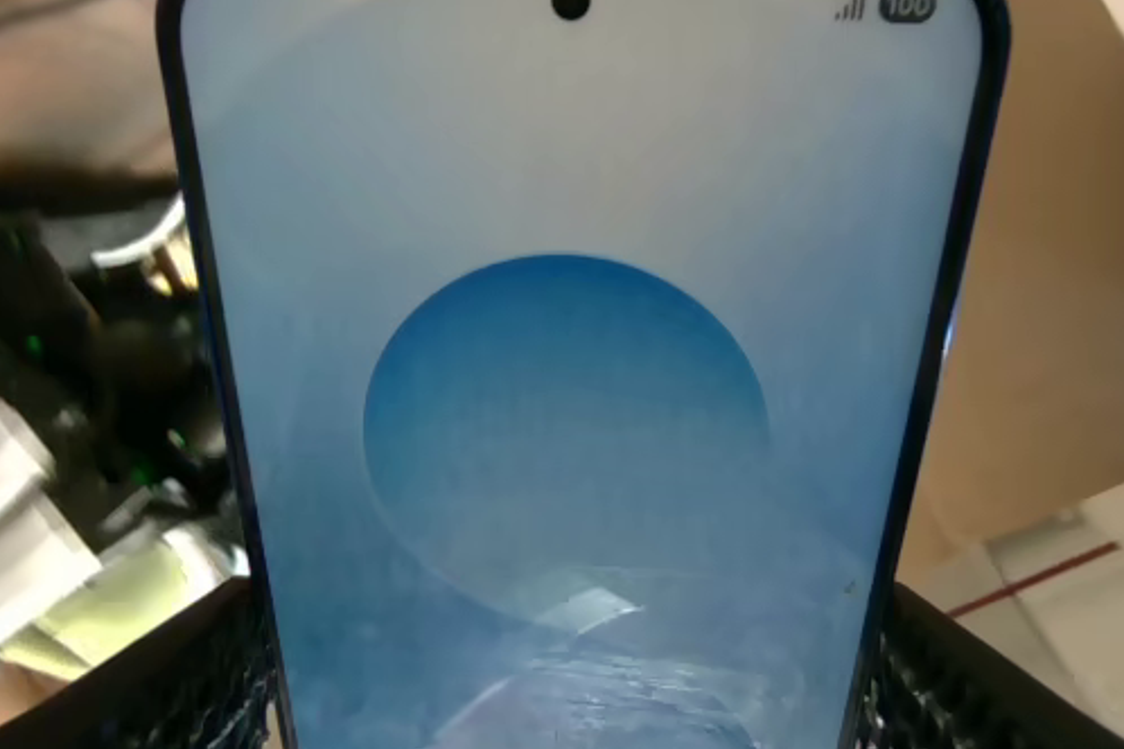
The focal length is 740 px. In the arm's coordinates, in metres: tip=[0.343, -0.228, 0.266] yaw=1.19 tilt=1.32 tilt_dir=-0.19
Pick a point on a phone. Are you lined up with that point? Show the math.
Phone: at (581, 181)
Going straight down, the gripper lands at: (566, 619)
Error right in the picture ≈ 0.033 m
Error up in the picture ≈ 0.017 m
Picture right, in the arm's axes = (cos(yaw), sin(yaw)) = (cos(1.19), sin(1.19)) = (0.372, 0.928)
Picture up, in the arm's axes = (-sin(yaw), cos(yaw)) = (-0.928, 0.372)
Move = error right * picture right + error up * picture up = 0.033 * (0.372, 0.928) + 0.017 * (-0.928, 0.372) = (-0.004, 0.037) m
New position = tip + move = (0.343, -0.228) + (-0.004, 0.037) = (0.339, -0.191) m
Length of the move = sqrt((-0.004)^2 + 0.037^2) = 0.037 m
Lined up (within 0.02 m)? 0.037 >= 0.02, so no
